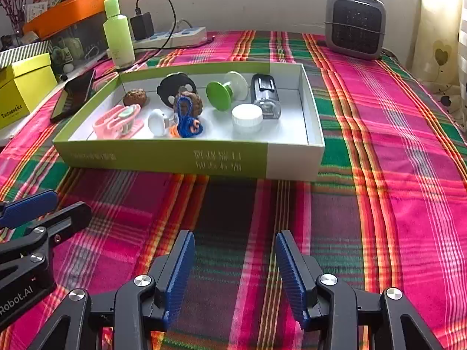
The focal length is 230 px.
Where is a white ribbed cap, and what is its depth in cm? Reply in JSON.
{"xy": [247, 117], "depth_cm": 18.8}
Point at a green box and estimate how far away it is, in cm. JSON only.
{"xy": [286, 150], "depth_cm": 14.3}
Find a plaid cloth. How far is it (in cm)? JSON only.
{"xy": [402, 207], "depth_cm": 13.9}
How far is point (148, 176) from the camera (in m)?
0.180
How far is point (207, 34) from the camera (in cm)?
47.4
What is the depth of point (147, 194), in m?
0.168
